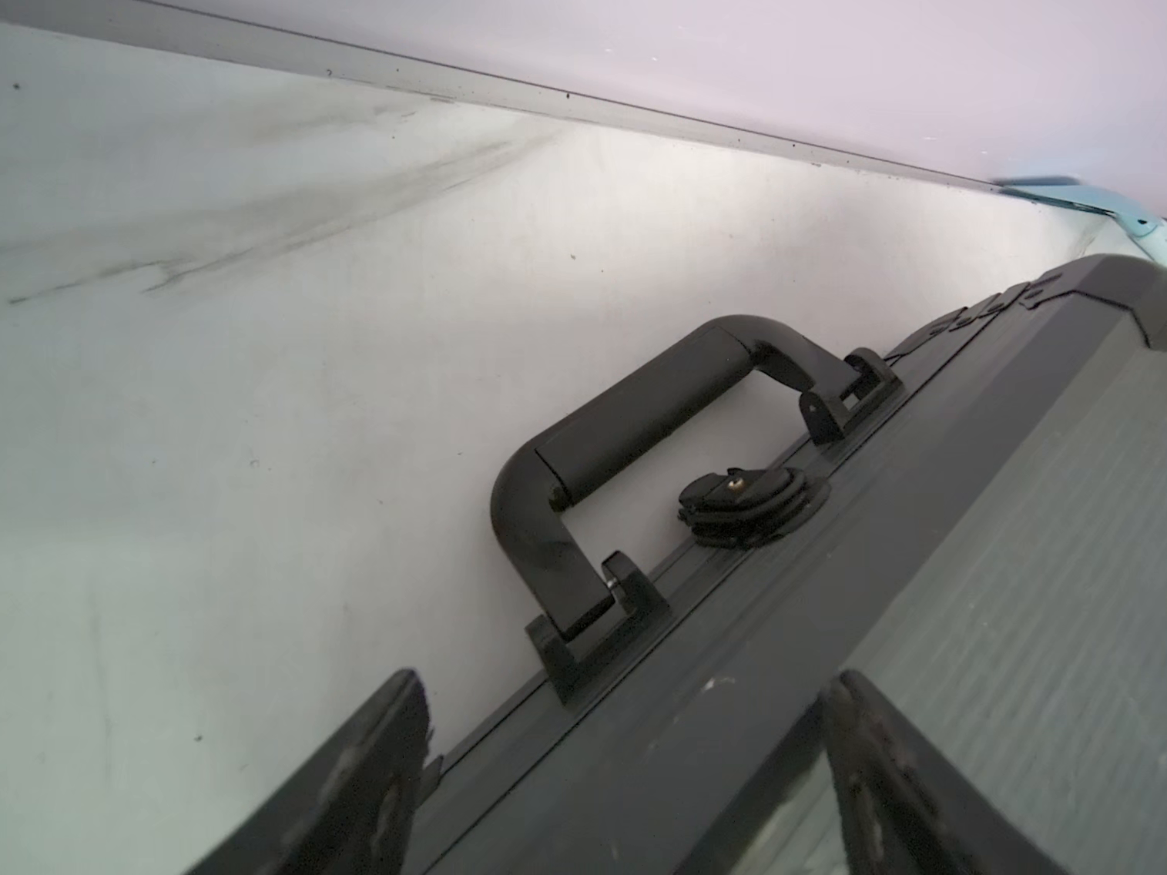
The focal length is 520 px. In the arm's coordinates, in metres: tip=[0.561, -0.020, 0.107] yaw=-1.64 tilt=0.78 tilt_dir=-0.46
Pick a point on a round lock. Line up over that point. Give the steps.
Round lock: at (749, 503)
Spot straight below the gripper: (586, 658)
Offset right in the picture ≈ 0.046 m
Offset up in the picture ≈ 0.036 m
Picture right, in the arm's axes = (cos(yaw), sin(yaw)) = (cos(-1.64), sin(-1.64)) = (-0.069, -0.998)
Picture up, in the arm's axes = (-sin(yaw), cos(yaw)) = (0.998, -0.069)
Move = offset right × picture right + offset up × picture up = 0.046 × (-0.069, -0.998) + 0.036 × (0.998, -0.069) = (0.033, -0.048) m
Target = tip + move = (0.561, -0.020) + (0.033, -0.048) = (0.594, -0.068) m
Distance to move = √(0.033² + (-0.048)²) = 0.058 m
Lined up to begin with (within 0.02 m)? 0.058 ≥ 0.02, so no
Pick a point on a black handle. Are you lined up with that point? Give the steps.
Black handle: at (653, 422)
Spot straight below the gripper: (586, 658)
Offset right in the picture ≈ 0.028 m
Offset up in the picture ≈ 0.062 m
Picture right, in the arm's axes = (cos(yaw), sin(yaw)) = (cos(-1.64), sin(-1.64)) = (-0.069, -0.998)
Picture up, in the arm's axes = (-sin(yaw), cos(yaw)) = (0.998, -0.069)
Move = offset right × picture right + offset up × picture up = 0.028 × (-0.069, -0.998) + 0.062 × (0.998, -0.069) = (0.060, -0.032) m
Target = tip + move = (0.561, -0.020) + (0.060, -0.032) = (0.621, -0.052) m
Distance to move = √(0.060² + (-0.032)²) = 0.068 m
Lined up (within 0.02 m)? 0.068 ≥ 0.02, so no
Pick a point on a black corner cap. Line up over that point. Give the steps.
Black corner cap: at (1158, 295)
Spot straight below the gripper: (586, 658)
Offset right in the picture ≈ 0.162 m
Offset up in the picture ≈ 0.093 m
Picture right, in the arm's axes = (cos(yaw), sin(yaw)) = (cos(-1.64), sin(-1.64)) = (-0.069, -0.998)
Picture up, in the arm's axes = (-sin(yaw), cos(yaw)) = (0.998, -0.069)
Move = offset right × picture right + offset up × picture up = 0.162 × (-0.069, -0.998) + 0.093 × (0.998, -0.069) = (0.082, -0.168) m
Target = tip + move = (0.561, -0.020) + (0.082, -0.168) = (0.643, -0.188) m
Distance to move = √(0.082² + (-0.168)²) = 0.187 m
Lined up to begin with (within 0.02 m)? 0.187 ≥ 0.02, so no
